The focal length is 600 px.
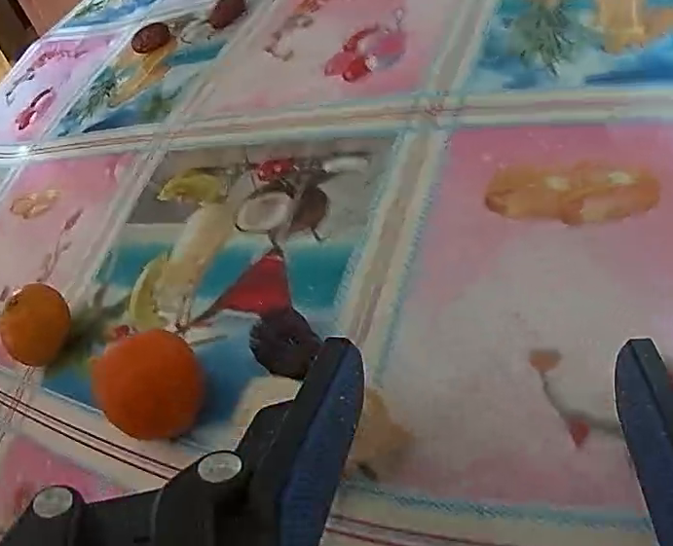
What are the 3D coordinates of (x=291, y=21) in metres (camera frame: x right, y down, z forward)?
(-0.030, -0.138, 0.316)

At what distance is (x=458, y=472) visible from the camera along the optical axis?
0.136 metres

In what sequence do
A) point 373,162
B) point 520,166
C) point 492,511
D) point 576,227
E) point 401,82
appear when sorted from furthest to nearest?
point 401,82 → point 373,162 → point 520,166 → point 576,227 → point 492,511

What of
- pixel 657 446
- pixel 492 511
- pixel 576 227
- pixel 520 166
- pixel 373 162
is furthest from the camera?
pixel 373 162

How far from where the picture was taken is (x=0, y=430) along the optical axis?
21.2 cm

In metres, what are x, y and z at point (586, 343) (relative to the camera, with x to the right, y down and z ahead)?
(0.061, 0.019, 0.140)

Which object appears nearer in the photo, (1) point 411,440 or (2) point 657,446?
(2) point 657,446

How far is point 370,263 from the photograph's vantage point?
18.5 centimetres

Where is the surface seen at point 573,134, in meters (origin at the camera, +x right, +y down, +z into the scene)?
(0.077, -0.045, 0.182)

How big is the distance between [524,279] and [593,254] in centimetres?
2.1

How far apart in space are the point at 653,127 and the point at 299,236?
0.124 metres

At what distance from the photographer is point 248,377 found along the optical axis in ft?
0.585

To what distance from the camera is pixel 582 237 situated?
15.9 cm

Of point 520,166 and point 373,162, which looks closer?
point 520,166

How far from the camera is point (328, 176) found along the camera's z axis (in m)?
0.218

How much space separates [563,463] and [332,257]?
9.8 cm

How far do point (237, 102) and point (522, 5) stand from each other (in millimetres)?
142

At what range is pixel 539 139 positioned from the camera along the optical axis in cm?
18.7

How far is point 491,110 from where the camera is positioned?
205 mm

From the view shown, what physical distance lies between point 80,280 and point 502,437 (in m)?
0.189

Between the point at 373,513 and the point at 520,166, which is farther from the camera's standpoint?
the point at 520,166

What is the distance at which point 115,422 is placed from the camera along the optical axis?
6.71 inches
